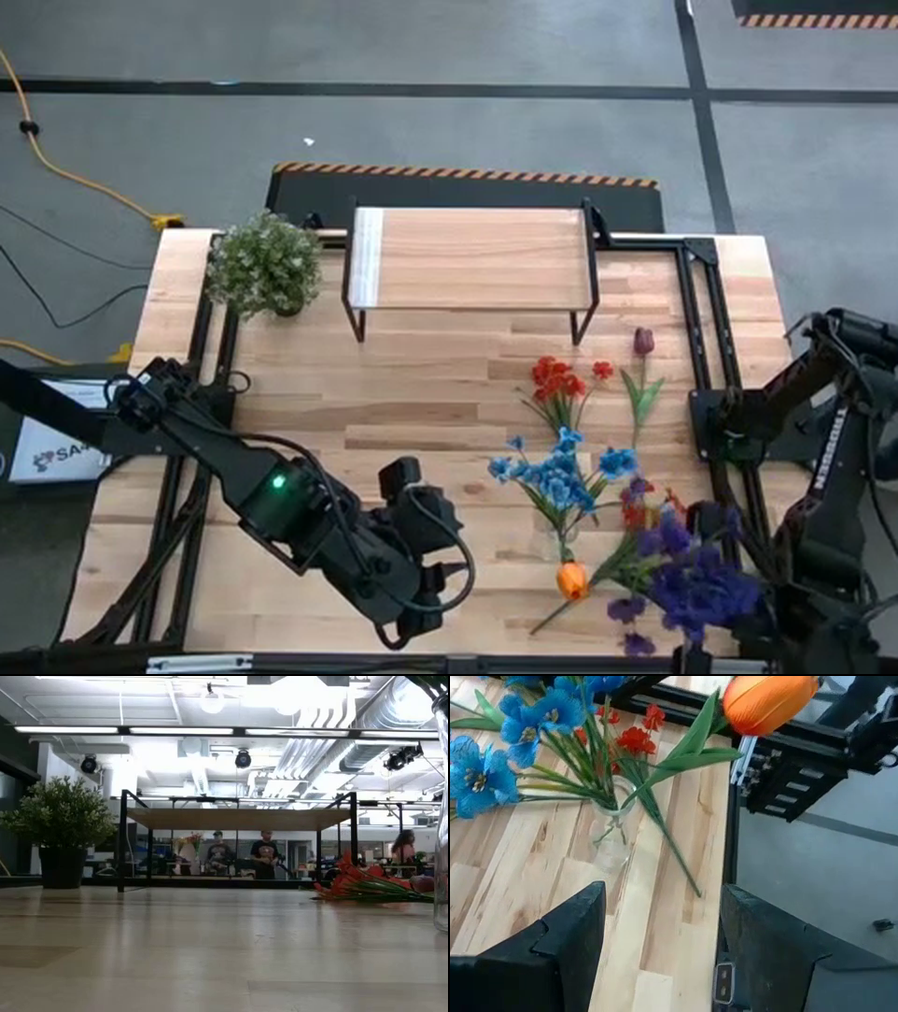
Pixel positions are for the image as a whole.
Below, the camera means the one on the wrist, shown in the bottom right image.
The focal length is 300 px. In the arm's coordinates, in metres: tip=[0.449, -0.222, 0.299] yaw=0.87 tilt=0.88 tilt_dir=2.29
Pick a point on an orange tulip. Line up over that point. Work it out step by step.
Orange tulip: at (767, 699)
Going straight down, the gripper lands at: (608, 980)
Offset right in the image ≈ 0.054 m
Offset up in the image ≈ 0.106 m
Image right, in the arm's axes = (cos(yaw), sin(yaw)) = (cos(0.87), sin(0.87)) = (0.645, 0.764)
Image up, in the arm's axes = (-sin(yaw), cos(yaw)) = (-0.764, 0.645)
Move = offset right · image right + offset up · image up = 0.054 · (0.645, 0.764) + 0.106 · (-0.764, 0.645) = (-0.046, 0.110) m
Goal = tip + move = (0.449, -0.222) + (-0.046, 0.110) = (0.403, -0.112) m
Distance to move = √((-0.046)² + 0.110²) = 0.119 m
Lined up before the move (within 0.02 m)? 0.119 ≥ 0.02, so no
